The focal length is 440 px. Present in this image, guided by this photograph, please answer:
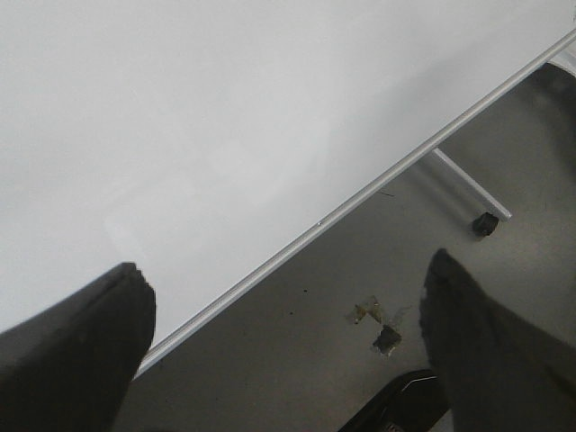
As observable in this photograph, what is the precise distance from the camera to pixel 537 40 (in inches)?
23.92

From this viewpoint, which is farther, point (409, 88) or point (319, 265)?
point (319, 265)

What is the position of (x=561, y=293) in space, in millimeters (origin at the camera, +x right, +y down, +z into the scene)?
(737, 265, 1204)

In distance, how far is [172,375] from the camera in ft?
3.44

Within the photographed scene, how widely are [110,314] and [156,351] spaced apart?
1.193 ft

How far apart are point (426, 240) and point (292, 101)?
94.1 centimetres

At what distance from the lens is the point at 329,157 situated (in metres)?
0.46

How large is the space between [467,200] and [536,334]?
1.32 metres

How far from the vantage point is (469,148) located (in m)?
1.38

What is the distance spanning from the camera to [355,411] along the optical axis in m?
1.03

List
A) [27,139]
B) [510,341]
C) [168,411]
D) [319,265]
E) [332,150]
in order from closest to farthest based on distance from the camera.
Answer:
[510,341] → [27,139] → [332,150] → [168,411] → [319,265]

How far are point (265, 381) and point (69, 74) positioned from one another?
0.92 meters

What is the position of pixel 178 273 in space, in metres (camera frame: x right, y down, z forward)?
(-0.102, 0.071, 0.408)

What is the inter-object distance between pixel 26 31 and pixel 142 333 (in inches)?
9.92

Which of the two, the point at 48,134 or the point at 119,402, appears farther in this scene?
the point at 48,134

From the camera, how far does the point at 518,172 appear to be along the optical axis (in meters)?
1.36

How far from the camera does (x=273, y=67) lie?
15.09 inches

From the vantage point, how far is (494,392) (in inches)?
3.10

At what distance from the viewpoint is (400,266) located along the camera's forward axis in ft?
3.94

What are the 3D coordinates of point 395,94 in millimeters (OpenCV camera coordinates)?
(117, -112, 486)

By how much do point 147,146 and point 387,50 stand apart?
26.2 cm

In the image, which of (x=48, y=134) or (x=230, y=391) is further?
(x=230, y=391)

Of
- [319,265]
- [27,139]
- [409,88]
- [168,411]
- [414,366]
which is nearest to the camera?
[27,139]
